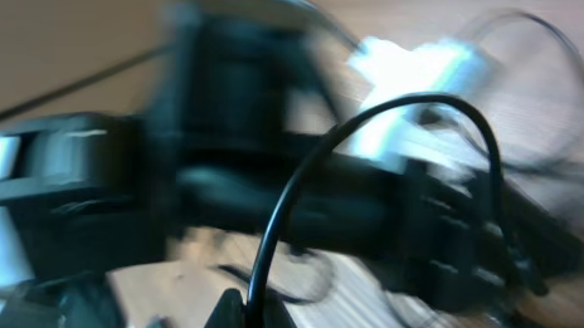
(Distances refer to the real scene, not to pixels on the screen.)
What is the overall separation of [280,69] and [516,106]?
25.8 cm

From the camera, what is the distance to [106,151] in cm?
16.6

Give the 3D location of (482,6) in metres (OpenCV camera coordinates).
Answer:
(0.183, -0.152, 0.410)

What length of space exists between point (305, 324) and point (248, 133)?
0.896ft

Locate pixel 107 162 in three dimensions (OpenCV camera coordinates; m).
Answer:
(-0.077, -0.001, 0.164)

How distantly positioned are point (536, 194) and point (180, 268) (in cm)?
42.4

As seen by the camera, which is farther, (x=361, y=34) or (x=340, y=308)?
(x=361, y=34)

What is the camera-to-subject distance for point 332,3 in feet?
1.886

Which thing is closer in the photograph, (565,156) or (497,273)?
(497,273)

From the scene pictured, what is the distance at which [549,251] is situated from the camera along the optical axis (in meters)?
0.205

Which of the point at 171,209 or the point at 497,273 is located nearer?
the point at 171,209

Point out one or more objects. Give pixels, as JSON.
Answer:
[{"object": "cables", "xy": [429, 98]}]

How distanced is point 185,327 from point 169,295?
0.063 meters

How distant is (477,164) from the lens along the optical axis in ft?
1.136

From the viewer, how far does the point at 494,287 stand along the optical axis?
192 millimetres

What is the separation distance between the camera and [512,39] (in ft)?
1.228

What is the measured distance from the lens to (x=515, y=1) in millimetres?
389

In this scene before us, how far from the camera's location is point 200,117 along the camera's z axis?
0.162 m
